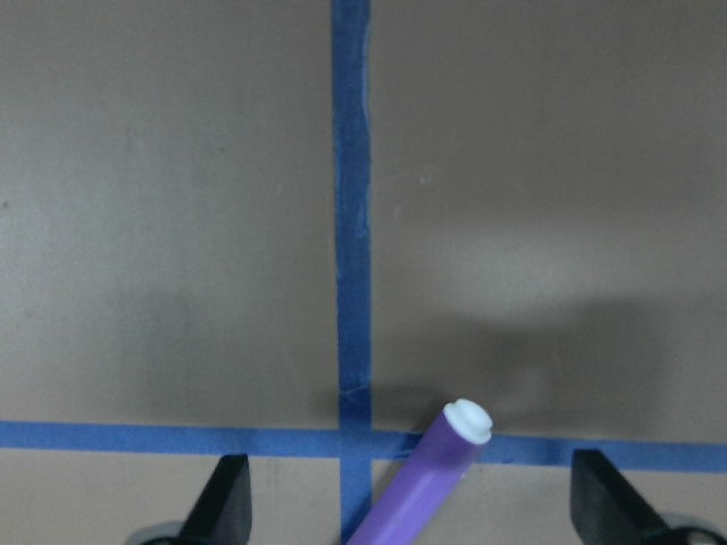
Query: In the wrist camera's image, what's the vertical gap between the purple pen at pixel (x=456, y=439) and the gripper's pointing direction? Use centimeters. Use signs: + is down.
Result: -1.3
Query: Which direction and how far sideways to align the fingertips with the purple pen? Use centimeters. Positive means right.
Result: 1.2
Query: What is the distance between the camera and the purple pen? Use centimeters.
Result: 14.5
